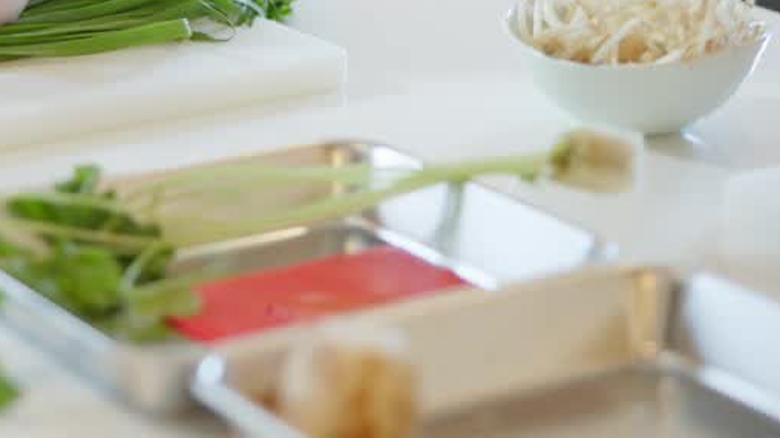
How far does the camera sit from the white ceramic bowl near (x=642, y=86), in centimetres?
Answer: Roughly 154.9 cm.
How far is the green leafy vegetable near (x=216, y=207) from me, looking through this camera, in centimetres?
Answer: Somewhere near 142.6 cm.
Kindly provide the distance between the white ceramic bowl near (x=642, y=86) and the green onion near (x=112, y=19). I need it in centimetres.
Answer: I get 27.8 cm.
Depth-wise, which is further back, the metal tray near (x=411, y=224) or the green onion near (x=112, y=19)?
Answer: The green onion lies farther out.
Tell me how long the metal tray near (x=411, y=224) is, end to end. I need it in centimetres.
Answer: 24.8 cm or so.
